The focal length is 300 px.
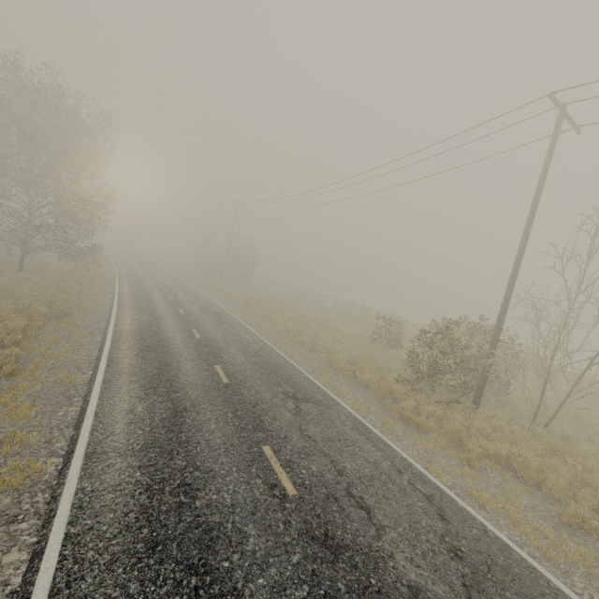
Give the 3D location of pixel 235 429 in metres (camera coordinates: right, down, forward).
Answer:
(-1.60, 3.23, 7.45)

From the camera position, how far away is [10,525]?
4449 mm

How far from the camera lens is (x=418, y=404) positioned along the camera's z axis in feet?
39.1

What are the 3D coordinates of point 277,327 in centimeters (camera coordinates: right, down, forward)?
(-155, 195, 2111)

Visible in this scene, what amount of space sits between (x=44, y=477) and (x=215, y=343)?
862cm

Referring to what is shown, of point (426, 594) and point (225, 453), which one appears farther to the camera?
point (225, 453)

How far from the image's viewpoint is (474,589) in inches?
178

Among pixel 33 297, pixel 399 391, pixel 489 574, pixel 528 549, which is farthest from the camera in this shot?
pixel 33 297

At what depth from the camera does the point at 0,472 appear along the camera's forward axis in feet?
17.5

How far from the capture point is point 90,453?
594 centimetres

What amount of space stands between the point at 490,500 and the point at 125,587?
23.8 feet

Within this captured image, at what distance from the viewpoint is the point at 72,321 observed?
13.4 meters

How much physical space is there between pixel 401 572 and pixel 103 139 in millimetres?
30056

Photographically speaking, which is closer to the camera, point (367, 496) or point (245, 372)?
point (367, 496)

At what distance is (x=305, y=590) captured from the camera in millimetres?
4055

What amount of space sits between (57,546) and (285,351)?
38.8 feet

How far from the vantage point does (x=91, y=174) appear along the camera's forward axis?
21594 mm

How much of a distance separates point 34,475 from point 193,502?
2956 millimetres

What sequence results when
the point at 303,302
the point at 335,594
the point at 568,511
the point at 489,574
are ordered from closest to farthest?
1. the point at 335,594
2. the point at 489,574
3. the point at 568,511
4. the point at 303,302

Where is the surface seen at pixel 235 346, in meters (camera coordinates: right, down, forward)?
(-3.00, 2.21, 14.03)

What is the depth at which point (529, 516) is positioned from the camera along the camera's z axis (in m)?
6.71

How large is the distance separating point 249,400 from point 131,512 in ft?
14.6

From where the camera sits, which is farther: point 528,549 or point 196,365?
point 196,365
